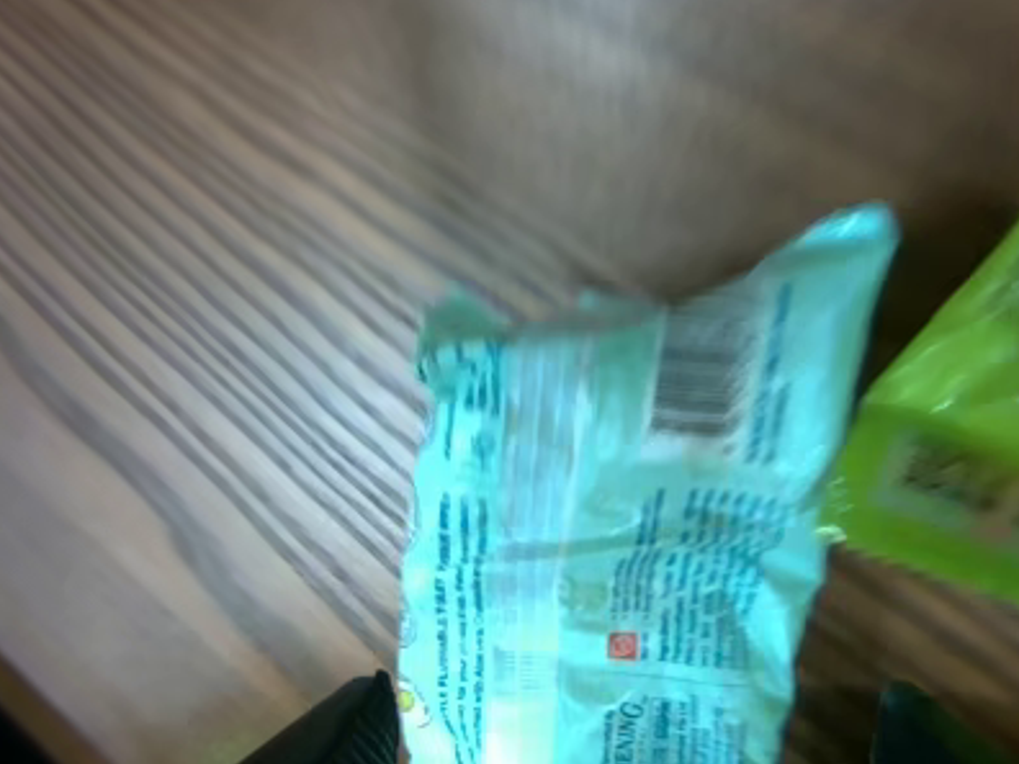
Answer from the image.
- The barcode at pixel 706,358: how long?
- 21 mm
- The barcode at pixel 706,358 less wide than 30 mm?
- Yes
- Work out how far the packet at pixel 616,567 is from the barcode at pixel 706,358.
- 39 mm
